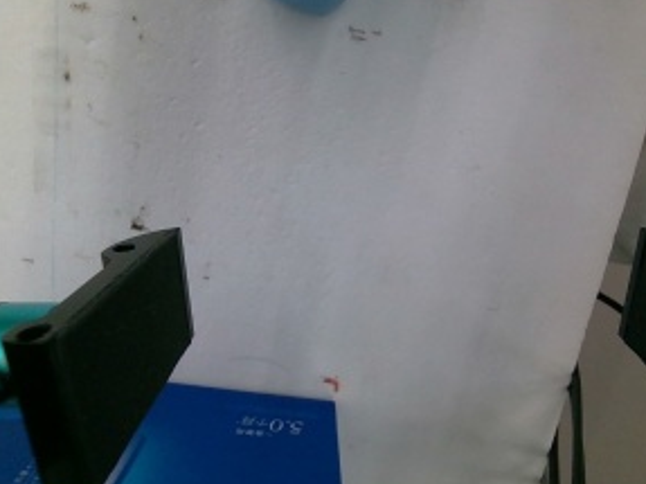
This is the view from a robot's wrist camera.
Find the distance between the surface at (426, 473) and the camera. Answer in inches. 11.7
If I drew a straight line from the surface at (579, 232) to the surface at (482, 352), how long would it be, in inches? 3.4
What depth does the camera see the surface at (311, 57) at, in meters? 0.236
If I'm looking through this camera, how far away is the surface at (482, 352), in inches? 11.0
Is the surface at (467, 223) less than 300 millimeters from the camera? yes
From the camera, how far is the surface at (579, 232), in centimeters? 26.2
